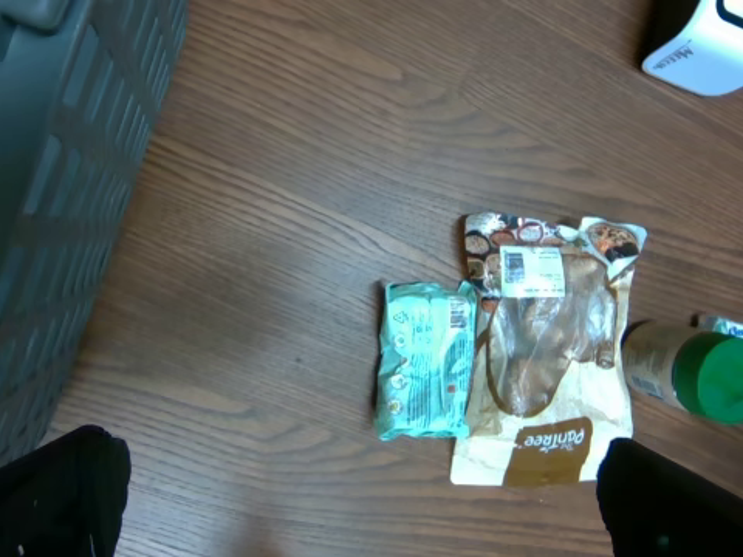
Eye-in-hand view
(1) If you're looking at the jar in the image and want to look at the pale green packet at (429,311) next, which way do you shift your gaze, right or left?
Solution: left
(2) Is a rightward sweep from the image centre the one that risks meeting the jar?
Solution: yes
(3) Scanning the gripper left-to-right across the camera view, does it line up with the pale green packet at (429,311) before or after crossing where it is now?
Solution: after
